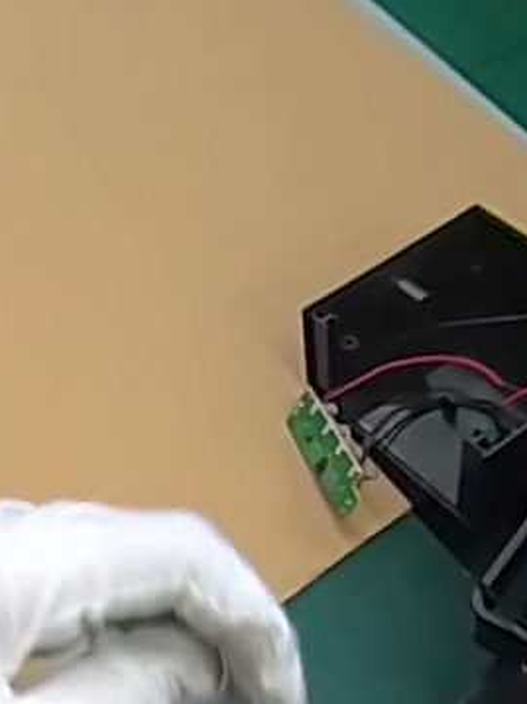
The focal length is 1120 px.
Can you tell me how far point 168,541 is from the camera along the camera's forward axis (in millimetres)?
222

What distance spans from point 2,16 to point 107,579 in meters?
0.390

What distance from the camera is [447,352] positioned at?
1.314ft

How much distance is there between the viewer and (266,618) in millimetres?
224

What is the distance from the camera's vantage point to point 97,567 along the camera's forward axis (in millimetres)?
218

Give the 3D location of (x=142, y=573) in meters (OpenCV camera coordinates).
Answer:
(-0.024, 0.044, 0.219)

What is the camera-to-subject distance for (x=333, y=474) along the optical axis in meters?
0.375

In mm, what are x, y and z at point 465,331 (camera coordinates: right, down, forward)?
(69, -7, 397)

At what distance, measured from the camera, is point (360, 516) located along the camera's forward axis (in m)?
0.371

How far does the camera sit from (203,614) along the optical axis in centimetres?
22.3

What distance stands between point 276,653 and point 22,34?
15.56 inches

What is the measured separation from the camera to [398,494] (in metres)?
0.383

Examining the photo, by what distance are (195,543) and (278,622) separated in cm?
2.3

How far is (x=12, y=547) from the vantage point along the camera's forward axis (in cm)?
21.8

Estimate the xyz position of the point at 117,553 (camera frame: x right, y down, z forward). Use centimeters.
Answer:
(-2.9, 4.0, 22.0)
